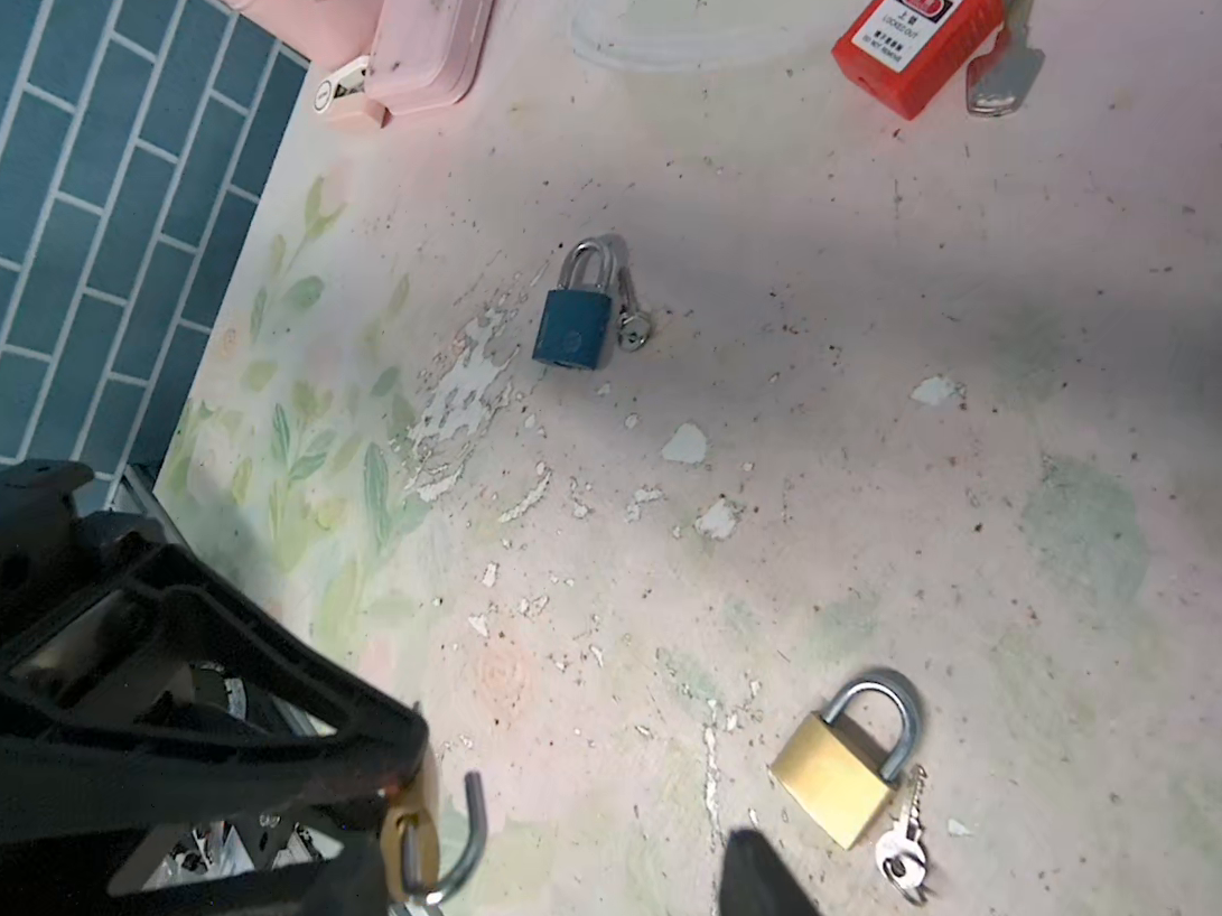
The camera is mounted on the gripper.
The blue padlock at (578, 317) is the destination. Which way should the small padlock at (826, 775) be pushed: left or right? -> left
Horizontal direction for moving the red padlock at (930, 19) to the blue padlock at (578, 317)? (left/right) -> left
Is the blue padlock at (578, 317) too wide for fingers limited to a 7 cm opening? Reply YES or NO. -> NO
